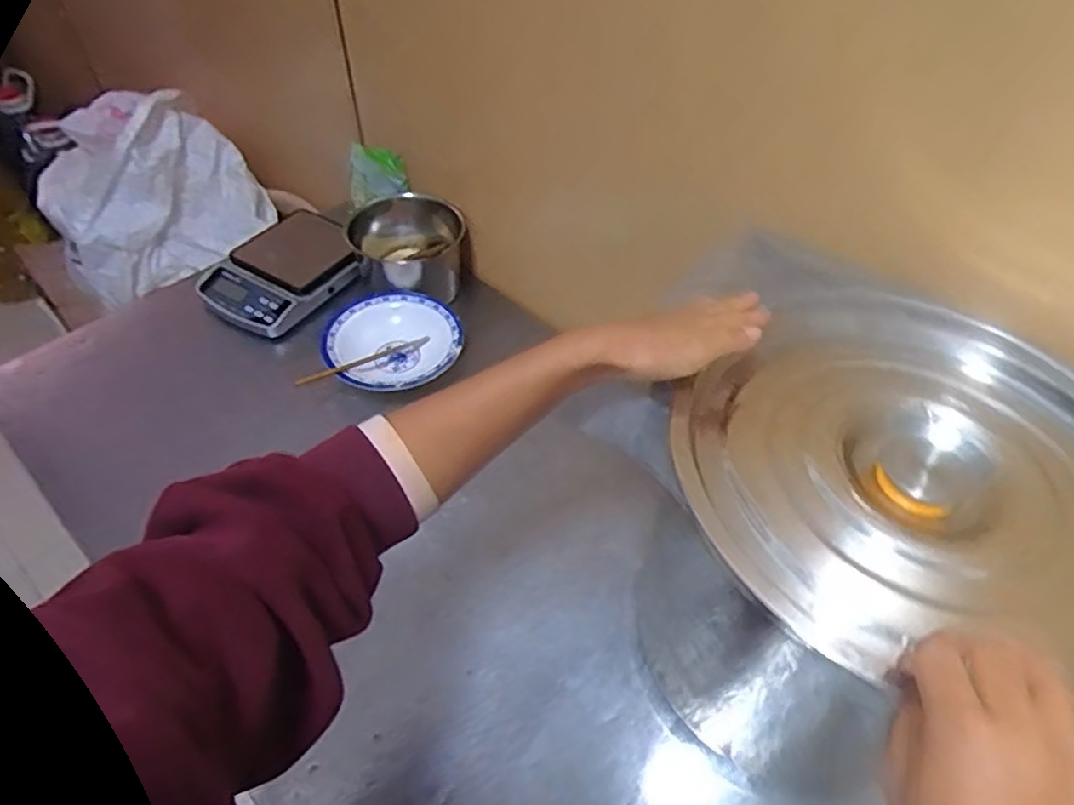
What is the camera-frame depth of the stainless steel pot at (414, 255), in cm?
97.3
